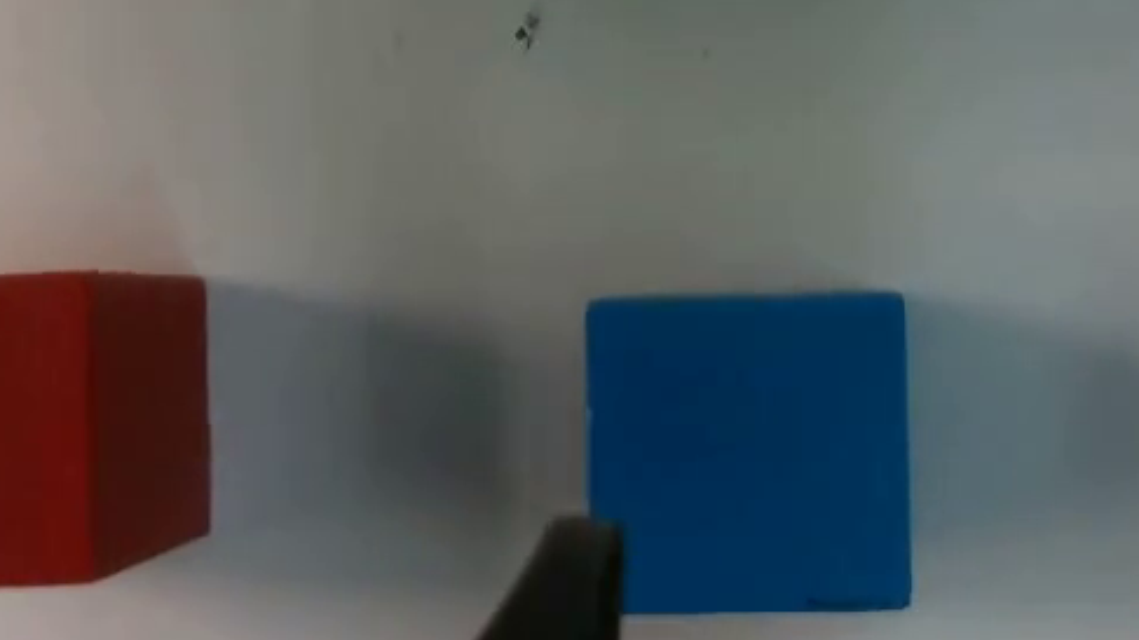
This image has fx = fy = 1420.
Q1. Which edge of the photo, left or right, is the blue cube near (744, 416) nearer to?
A1. right

Q2. Suppose a light puff of air blows the blue cube near (744, 416) slightly toward the camera's left. Do the blue cube near (744, 416) and the red cube near (66, 376) end up further apart or closer together?
A2. closer together

Q3. Is there more horizontal room between the red cube near (66, 376) and the left edge of the photo than between it and the right edge?
A3. no

